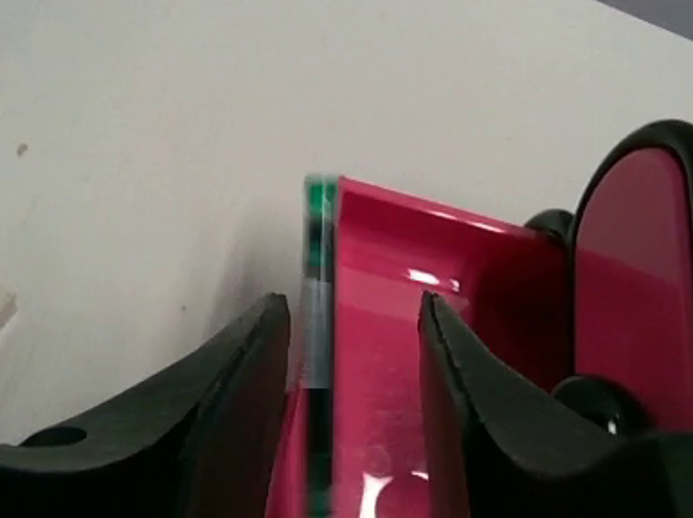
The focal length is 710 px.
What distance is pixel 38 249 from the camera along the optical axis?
0.303 m

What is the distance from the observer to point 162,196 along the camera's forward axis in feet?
1.081

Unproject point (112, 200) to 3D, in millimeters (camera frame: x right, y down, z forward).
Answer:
(-105, -26, 321)

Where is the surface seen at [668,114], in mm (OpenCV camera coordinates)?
(221, -100, 469)

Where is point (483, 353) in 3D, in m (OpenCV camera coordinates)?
(0.021, 0.015, 0.110)

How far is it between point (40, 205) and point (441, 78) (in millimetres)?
233

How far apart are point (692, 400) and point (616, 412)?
0.061ft

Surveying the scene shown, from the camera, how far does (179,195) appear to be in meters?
0.332

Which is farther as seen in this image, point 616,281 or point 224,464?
point 616,281

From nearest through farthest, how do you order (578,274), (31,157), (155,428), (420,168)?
(155,428) → (578,274) → (31,157) → (420,168)

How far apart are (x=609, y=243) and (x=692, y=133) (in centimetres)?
3.8

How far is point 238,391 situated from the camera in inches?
4.13

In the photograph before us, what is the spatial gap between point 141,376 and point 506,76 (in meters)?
0.282

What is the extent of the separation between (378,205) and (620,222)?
84 millimetres

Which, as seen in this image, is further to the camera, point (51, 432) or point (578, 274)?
point (578, 274)

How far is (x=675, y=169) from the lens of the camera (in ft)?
0.606

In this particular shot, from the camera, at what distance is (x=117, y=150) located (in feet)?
1.090

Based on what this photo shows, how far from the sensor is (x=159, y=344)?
302 millimetres

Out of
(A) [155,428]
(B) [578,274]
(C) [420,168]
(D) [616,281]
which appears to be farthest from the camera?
(C) [420,168]

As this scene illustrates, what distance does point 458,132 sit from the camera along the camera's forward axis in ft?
1.318

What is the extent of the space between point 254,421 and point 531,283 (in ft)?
0.543

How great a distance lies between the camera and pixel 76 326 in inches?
11.60
